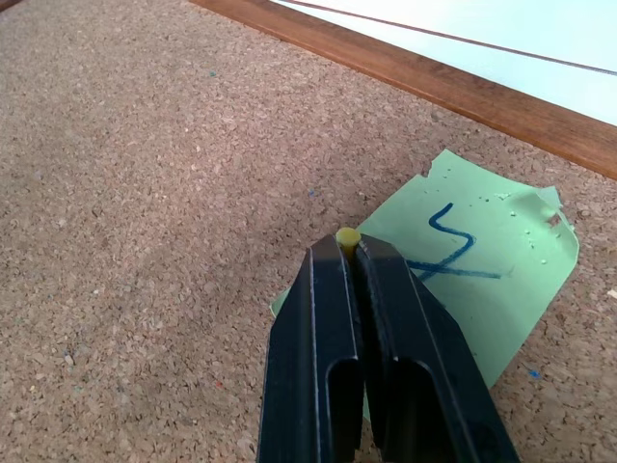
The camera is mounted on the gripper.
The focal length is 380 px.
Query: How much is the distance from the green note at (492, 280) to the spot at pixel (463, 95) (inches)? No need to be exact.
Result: Straight line: 3 in.
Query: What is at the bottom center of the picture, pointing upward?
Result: Dark gripper fingers
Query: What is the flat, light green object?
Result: A paper note
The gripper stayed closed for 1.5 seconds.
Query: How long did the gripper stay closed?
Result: The gripper stayed closed for 1.5 seconds.
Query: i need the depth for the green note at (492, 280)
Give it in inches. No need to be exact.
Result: 4 in.
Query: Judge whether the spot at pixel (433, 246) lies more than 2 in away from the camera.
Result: yep
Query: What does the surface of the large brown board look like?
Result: Speckled, like cork
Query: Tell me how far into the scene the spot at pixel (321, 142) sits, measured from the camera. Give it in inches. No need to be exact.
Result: Maybe 5 in.
